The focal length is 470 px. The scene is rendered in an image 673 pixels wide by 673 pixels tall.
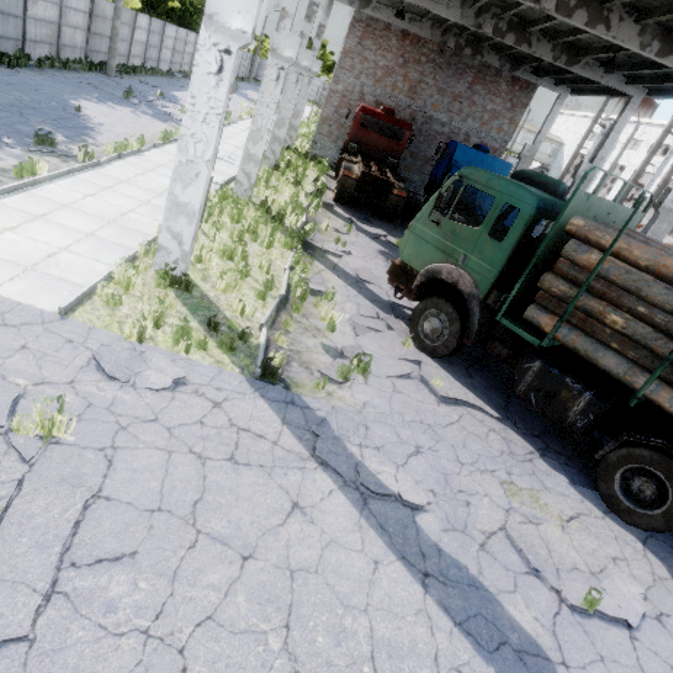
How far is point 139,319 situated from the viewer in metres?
7.20

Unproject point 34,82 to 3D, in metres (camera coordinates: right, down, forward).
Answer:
(-12.73, -10.69, 18.70)

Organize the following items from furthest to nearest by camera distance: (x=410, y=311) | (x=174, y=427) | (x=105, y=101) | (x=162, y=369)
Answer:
(x=105, y=101) > (x=410, y=311) > (x=162, y=369) > (x=174, y=427)

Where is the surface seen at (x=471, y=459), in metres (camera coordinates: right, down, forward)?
(2.06, 1.90, 7.38)

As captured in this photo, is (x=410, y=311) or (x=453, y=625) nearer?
(x=453, y=625)

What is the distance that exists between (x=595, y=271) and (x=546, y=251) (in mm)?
938

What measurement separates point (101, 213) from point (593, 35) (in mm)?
16781

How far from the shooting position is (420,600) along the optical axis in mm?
4905

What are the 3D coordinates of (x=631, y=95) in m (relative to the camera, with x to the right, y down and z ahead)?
(11.61, -9.56, 19.02)

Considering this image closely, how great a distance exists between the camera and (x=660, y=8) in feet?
38.7

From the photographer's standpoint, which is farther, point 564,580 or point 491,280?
point 491,280

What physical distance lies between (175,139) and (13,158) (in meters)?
8.54

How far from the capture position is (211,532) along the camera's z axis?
15.2ft

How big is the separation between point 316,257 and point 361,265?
1496 millimetres

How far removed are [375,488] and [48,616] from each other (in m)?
3.61

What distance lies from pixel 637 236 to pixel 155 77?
36948mm

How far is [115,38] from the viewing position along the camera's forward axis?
26.0 meters

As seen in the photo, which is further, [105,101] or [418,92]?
[418,92]

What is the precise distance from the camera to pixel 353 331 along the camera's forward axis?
31.8ft

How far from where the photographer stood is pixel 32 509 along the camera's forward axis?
4.08 meters

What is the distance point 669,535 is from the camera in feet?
25.1

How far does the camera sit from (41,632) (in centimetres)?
339

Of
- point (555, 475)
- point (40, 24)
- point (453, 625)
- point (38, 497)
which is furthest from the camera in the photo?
point (40, 24)
